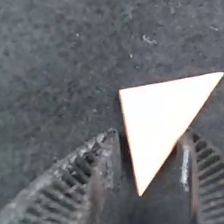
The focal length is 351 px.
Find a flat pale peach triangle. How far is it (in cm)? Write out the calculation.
Position in the image: (158, 112)
Endpoints: (118, 90), (182, 134)
Span in the image = sqrt((182 - 118)**2 + (134 - 90)**2) = 78 px
True span ~ 2.6 cm
Depth = focal length * true span / span in the image = 351 * 2.6 / 78 = 11.7 cm
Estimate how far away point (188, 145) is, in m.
0.113
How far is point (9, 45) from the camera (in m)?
0.110
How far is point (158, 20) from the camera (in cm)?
11.4
